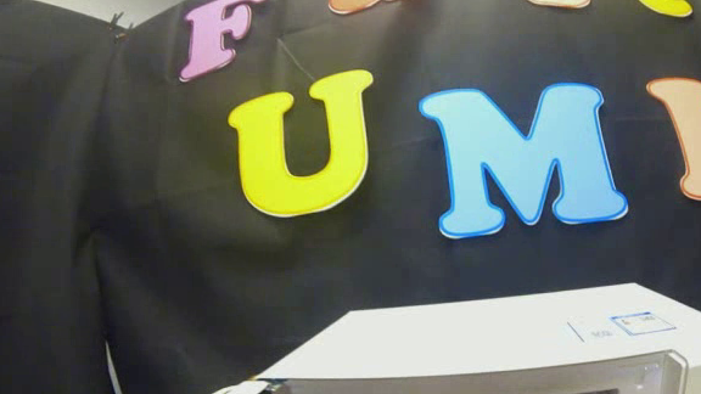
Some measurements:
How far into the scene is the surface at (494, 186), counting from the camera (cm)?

66 centimetres

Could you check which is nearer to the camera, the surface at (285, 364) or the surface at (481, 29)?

The surface at (285, 364)

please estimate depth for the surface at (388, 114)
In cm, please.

74 centimetres

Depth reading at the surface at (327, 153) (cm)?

76 centimetres

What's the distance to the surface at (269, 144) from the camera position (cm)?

80 centimetres

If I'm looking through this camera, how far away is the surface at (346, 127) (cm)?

76 centimetres

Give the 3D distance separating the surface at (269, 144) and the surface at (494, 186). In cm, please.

44 centimetres

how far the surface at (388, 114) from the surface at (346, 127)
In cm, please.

8 centimetres

